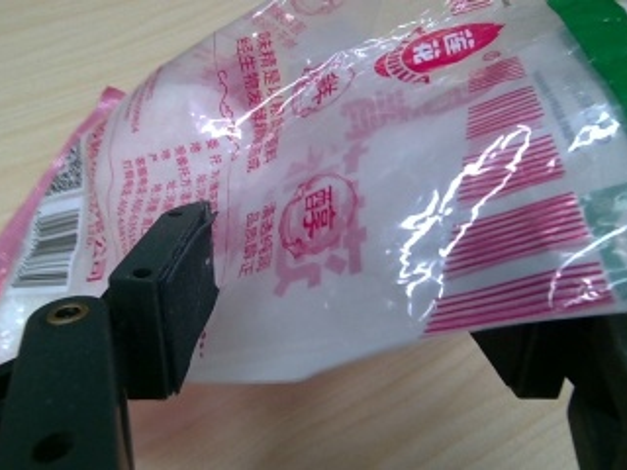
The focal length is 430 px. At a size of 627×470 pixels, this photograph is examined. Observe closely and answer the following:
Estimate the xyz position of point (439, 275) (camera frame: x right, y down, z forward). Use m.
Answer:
(0.020, 0.006, 0.069)

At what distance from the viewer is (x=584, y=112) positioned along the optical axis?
0.07 metres

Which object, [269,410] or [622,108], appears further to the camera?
[269,410]

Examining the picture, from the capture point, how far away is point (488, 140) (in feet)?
0.24

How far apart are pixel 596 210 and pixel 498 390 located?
9.7cm

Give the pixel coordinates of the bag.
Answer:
(359, 196)

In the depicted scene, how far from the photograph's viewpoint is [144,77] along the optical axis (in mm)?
246

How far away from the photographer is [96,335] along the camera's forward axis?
6.5cm

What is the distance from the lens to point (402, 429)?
5.23 inches

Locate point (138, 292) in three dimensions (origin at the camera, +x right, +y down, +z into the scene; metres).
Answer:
(-0.030, 0.010, 0.073)

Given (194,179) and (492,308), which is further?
(194,179)

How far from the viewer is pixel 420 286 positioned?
2.74 inches

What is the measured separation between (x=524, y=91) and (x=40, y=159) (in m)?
0.22

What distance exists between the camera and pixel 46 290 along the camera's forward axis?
145 mm

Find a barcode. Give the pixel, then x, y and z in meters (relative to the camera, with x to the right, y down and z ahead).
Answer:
(49, 243), at (-0.098, 0.003, 0.154)

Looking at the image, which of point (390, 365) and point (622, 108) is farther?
point (390, 365)

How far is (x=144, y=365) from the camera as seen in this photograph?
76mm

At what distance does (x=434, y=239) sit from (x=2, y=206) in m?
0.20
